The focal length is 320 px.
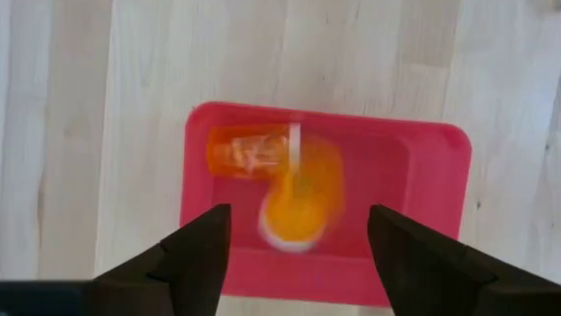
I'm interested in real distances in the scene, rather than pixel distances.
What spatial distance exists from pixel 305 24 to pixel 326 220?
0.167 metres

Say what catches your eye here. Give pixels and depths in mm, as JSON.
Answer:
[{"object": "blurred orange medicine bottle", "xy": [302, 197], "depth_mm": 273}]

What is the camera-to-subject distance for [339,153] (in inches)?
10.92

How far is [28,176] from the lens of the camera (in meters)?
0.261

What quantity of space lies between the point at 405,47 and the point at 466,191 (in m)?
0.141

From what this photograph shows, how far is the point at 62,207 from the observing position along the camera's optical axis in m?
0.264

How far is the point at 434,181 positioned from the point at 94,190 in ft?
0.899

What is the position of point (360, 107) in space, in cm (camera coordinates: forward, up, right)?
(28.0, 4.3, 6.9)

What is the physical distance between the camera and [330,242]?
28.2cm

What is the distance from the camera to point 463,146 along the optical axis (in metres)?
0.220

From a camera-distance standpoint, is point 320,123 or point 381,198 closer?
point 320,123

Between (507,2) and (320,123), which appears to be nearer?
(320,123)

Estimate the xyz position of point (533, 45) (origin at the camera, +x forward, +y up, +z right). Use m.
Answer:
(0.288, 0.099, 0.221)

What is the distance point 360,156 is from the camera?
0.279 meters

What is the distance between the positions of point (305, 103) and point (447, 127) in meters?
0.110

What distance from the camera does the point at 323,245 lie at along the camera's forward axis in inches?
11.09

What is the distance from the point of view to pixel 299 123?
225 millimetres

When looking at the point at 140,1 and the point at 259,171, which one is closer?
the point at 259,171
